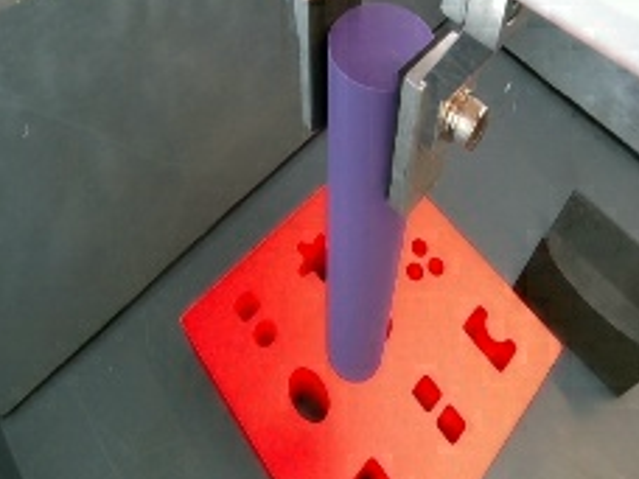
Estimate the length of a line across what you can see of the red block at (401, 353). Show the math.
Physical size ≈ 22.5 cm
Opposite edges: (269, 474), (491, 272)
Size in the image = sqrt((491 - 269)^2 + (474 - 272)^2) = 300 px
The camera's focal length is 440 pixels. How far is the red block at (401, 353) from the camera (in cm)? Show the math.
Depth = focal length * physical size / size in the image = 440 * 22.5 / 300 = 33.0 cm
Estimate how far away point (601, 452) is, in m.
0.378
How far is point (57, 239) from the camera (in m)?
0.368
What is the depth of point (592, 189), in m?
0.505
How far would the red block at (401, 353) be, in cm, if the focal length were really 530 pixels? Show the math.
Depth = focal length * physical size / size in the image = 530 * 22.5 / 300 = 39.8 cm
